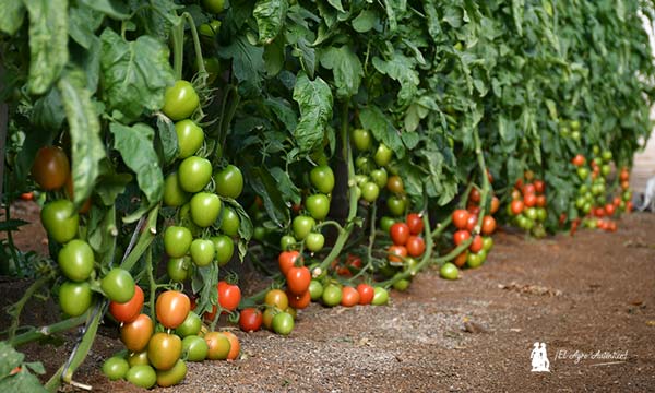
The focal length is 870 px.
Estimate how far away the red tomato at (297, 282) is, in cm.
269.3
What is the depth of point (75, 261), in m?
1.61
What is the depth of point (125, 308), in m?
1.80
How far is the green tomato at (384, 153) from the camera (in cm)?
298.8
